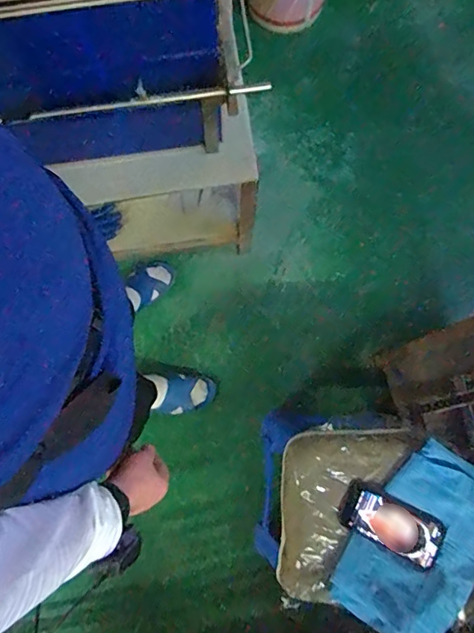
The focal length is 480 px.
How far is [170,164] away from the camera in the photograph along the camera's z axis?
0.919 metres

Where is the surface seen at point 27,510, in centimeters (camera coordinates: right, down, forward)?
(-18.0, 16.6, 40.9)

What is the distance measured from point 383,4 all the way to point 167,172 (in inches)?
47.15

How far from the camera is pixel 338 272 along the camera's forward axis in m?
1.429

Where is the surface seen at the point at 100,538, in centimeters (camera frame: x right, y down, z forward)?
(-13.6, 22.2, 47.7)

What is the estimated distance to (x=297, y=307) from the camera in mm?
1412

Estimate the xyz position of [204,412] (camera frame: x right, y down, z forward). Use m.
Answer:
(-0.093, 0.274, 1.362)

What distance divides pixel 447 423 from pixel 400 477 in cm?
44.1

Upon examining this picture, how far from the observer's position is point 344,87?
1.585 m

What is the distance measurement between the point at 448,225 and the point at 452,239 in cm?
5.4

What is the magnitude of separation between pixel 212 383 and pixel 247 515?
1.213 feet

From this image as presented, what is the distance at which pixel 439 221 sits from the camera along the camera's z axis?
1494 millimetres

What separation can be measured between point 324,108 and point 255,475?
1177 mm

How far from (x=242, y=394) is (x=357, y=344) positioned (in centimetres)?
36.1

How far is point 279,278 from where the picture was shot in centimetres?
143.3

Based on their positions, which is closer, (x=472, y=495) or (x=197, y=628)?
(x=472, y=495)

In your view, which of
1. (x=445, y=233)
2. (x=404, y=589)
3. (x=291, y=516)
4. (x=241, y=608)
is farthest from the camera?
(x=445, y=233)

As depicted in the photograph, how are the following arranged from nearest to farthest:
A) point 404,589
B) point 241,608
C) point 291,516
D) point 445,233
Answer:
point 404,589 < point 291,516 < point 241,608 < point 445,233

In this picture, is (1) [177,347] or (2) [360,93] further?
(2) [360,93]

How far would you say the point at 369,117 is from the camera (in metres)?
1.568

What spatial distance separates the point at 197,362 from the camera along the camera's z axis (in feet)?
4.437

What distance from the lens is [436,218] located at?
4.907 feet

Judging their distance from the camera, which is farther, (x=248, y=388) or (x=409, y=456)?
(x=248, y=388)
